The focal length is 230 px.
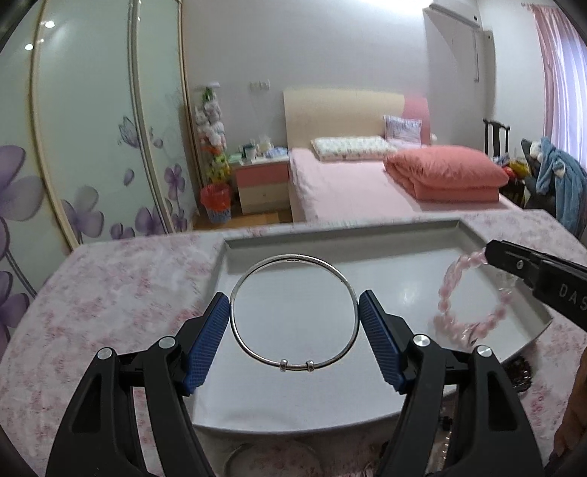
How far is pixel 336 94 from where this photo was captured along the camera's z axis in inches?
71.03

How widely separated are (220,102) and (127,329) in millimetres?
2150

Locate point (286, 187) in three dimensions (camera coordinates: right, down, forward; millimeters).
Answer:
(-57, -431, 1936)

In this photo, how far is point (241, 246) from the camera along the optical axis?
27.6 centimetres

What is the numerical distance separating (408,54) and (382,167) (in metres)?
1.456

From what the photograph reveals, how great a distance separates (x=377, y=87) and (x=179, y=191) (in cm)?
203.9

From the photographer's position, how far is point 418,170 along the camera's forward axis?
1.060 m

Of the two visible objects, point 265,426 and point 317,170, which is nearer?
point 265,426

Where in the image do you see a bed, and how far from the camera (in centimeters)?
[352,186], 128.1 centimeters

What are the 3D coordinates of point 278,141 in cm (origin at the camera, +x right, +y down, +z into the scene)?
(-13.9, -91.0, 205.1)

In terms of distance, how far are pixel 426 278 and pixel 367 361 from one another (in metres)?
0.128

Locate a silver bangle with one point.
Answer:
[294, 311]

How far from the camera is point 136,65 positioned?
85.3 centimetres

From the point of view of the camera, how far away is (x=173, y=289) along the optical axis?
0.250m

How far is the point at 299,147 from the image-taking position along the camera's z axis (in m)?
2.028

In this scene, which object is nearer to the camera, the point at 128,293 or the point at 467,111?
the point at 128,293

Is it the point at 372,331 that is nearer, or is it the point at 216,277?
the point at 372,331

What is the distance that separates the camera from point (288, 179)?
74.75 inches

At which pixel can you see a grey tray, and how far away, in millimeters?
(333, 236), 279 millimeters

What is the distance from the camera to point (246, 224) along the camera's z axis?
1905 mm
